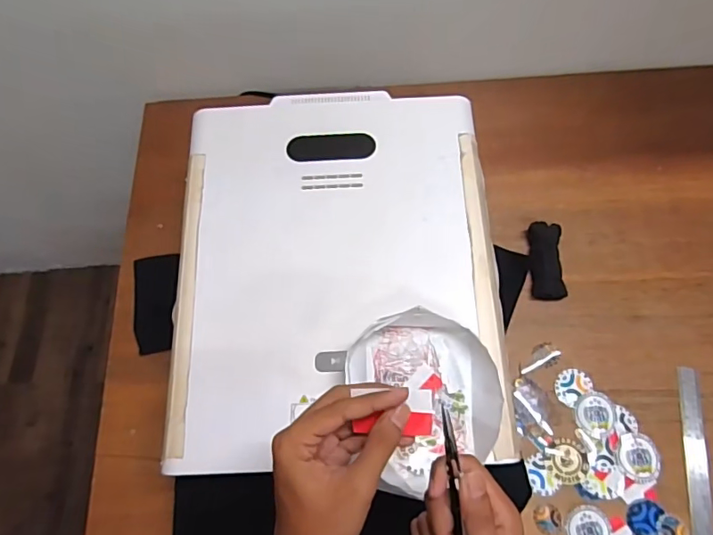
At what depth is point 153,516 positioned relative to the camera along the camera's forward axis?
2.331 ft

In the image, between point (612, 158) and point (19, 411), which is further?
point (19, 411)

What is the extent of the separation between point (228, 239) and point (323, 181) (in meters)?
0.150

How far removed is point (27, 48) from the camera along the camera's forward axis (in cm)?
149.9

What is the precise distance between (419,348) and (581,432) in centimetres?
31.0

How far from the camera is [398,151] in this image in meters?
0.703

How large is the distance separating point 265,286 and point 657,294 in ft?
2.003

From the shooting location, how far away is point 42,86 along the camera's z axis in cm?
156.7

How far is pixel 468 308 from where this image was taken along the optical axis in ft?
2.017

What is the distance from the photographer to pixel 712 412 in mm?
721

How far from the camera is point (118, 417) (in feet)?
2.373

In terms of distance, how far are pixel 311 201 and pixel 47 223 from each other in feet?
4.829

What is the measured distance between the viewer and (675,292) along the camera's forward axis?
2.612 feet

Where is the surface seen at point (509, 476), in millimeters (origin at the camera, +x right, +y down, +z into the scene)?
(190, 261, 616)

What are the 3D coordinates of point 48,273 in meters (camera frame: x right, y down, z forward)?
(-1.072, 0.022, 1.736)

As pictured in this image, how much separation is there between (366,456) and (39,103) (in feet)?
5.718

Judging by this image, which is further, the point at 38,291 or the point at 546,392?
the point at 38,291

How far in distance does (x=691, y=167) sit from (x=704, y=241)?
0.163 metres

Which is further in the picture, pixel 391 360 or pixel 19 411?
pixel 19 411

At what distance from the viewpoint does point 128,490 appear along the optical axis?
0.703m

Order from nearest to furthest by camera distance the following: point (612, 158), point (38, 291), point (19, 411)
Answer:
point (612, 158) < point (19, 411) < point (38, 291)

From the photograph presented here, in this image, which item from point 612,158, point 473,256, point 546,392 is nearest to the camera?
point 473,256

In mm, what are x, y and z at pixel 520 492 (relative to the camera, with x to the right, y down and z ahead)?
(204, 279, 613)
